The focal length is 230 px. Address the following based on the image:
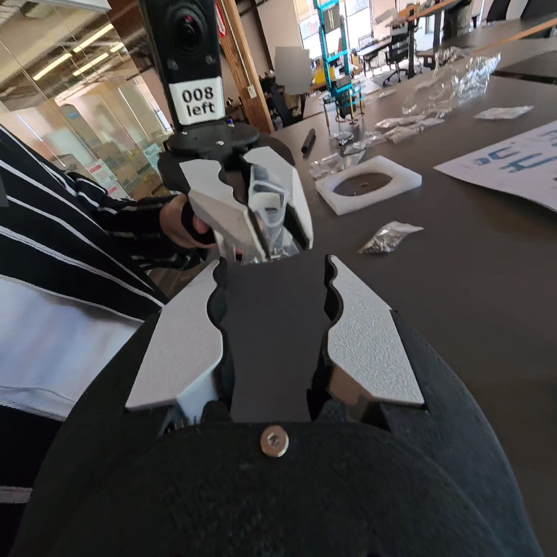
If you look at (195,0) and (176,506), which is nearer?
(176,506)

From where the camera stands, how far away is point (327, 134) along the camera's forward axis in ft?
2.062

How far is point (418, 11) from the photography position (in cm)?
299.9

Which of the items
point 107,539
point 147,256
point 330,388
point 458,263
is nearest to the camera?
point 107,539

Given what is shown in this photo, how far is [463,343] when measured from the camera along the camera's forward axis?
161 millimetres

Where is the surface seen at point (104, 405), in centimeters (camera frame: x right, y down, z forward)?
(-4.5, 3.3, 6.1)

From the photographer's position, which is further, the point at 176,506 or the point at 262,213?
the point at 262,213

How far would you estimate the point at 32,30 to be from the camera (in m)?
2.821

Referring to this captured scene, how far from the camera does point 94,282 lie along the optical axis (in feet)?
0.724

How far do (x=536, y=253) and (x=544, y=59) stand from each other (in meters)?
0.621

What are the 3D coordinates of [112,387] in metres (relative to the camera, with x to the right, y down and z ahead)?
(-0.046, 0.030, 0.065)

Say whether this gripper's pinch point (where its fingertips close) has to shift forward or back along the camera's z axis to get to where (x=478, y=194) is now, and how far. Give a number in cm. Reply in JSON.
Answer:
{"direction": "forward", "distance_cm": 10.9}

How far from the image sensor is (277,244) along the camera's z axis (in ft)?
0.394

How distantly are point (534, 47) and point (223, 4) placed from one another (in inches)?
141.82

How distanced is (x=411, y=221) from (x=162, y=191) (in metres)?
3.809

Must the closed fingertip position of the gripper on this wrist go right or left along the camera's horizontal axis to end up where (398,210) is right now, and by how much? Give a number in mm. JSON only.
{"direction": "right", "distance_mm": 152}

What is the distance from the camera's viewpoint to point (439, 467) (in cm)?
4.9

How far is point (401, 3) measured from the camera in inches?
188.50

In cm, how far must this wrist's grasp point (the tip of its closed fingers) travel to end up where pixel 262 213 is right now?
4.1

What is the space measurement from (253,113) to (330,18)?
3441mm

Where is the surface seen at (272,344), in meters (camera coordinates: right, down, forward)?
(-0.006, 0.060, 0.213)

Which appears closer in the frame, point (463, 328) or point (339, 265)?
point (339, 265)

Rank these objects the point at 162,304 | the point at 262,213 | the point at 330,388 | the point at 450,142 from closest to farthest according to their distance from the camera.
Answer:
the point at 330,388 → the point at 262,213 → the point at 162,304 → the point at 450,142

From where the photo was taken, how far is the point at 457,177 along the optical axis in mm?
296

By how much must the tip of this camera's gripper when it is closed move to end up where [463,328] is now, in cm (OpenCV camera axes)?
(13.4, 4.9, 1.5)

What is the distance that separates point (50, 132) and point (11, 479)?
10.199 feet

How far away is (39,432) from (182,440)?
165 millimetres
